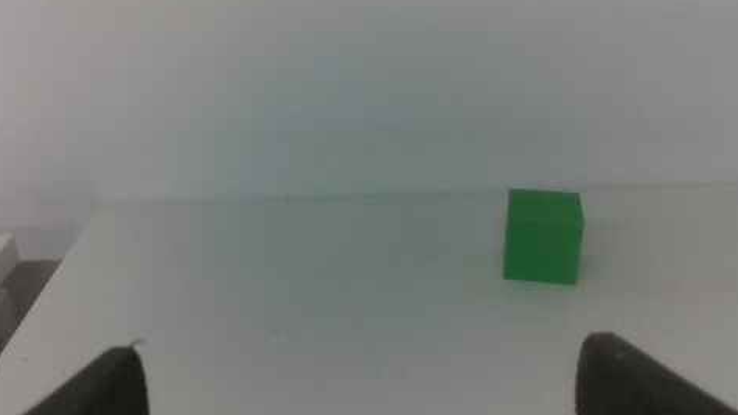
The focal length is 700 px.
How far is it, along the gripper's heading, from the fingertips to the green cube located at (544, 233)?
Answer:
35.9 cm.
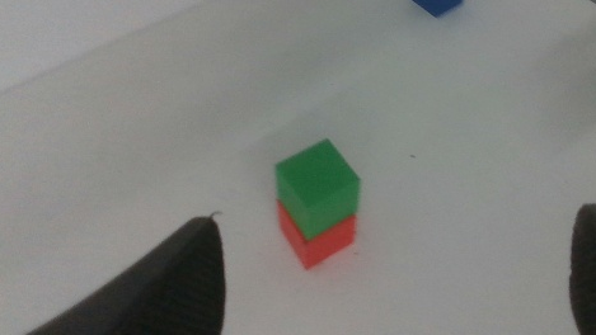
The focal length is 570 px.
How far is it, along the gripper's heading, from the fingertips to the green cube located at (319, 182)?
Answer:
29.1 cm.
